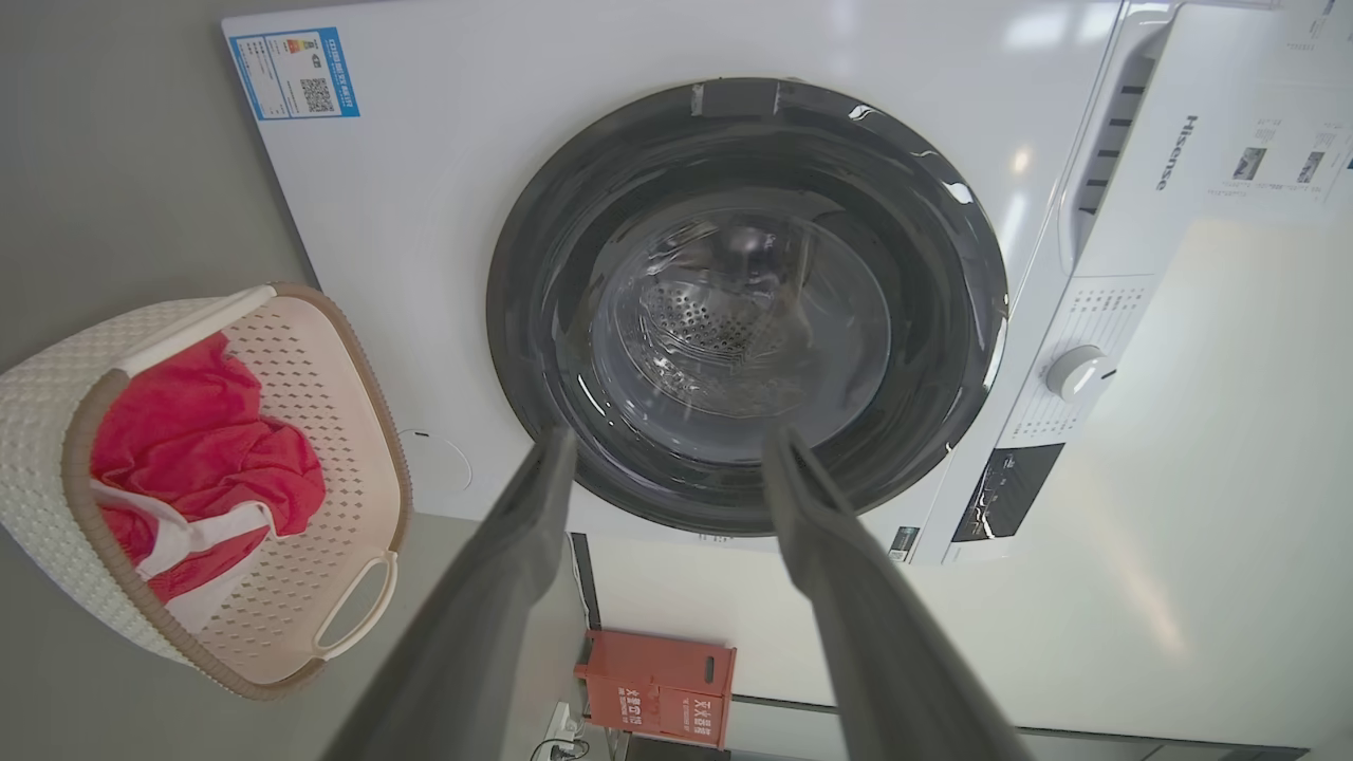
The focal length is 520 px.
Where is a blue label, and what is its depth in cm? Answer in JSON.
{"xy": [293, 65], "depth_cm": 45.3}
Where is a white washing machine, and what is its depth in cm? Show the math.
Position in the image: (692, 220)
Edges: (319, 281), (1156, 281)
Apparent span = 1156 - 319 = 837 px
Physical span ≈ 85.6 cm
Distance = focal length * physical span / apparent span = 520 * 85.6 / 837 = 53.2 cm
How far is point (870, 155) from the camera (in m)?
0.40
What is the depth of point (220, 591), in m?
0.46
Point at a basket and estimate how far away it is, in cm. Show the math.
Position in the image: (256, 648)
Edges: (127, 314), (292, 688)
Apparent span = sqrt((292 - 127)^2 + (688 - 314)^2) = 409 px
Physical span ≈ 31.1 cm
Distance = focal length * physical span / apparent span = 520 * 31.1 / 409 = 39.5 cm
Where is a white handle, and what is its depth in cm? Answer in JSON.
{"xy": [326, 651], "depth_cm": 45.1}
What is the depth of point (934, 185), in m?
0.42
